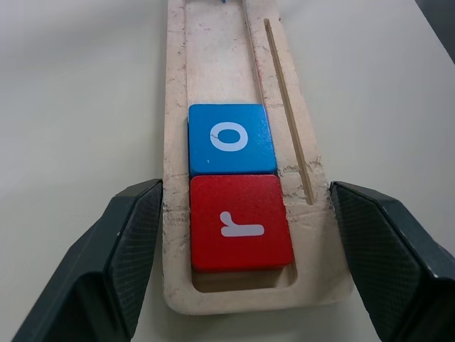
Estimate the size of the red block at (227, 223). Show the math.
True size ≈ 3.0 cm
Opposite edges: (191, 225), (287, 221)
Size in pixels = sqrt((287 - 191)^2 + (225 - 221)^2) = 96 px
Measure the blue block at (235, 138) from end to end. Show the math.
True size ≈ 2.9 cm
Opposite edges: (189, 140), (271, 137)
Size in pixels = sqrt((271 - 189)^2 + (140 - 137)^2) = 82 px
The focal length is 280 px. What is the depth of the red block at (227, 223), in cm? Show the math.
Depth = focal length * true size / size in pixels = 280 * 3.0 / 96 = 8.8 cm
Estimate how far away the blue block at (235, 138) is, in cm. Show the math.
Depth = focal length * true size / size in pixels = 280 * 2.9 / 82 = 9.9 cm
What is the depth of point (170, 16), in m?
0.139
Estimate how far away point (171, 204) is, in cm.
9.2
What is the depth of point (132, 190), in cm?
9.1
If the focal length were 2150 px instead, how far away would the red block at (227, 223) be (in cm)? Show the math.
Depth = focal length * true size / size in pixels = 2150 * 3.0 / 96 = 67.2 cm
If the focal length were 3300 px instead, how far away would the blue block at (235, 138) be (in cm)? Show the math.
Depth = focal length * true size / size in pixels = 3300 * 2.9 / 82 = 116.7 cm
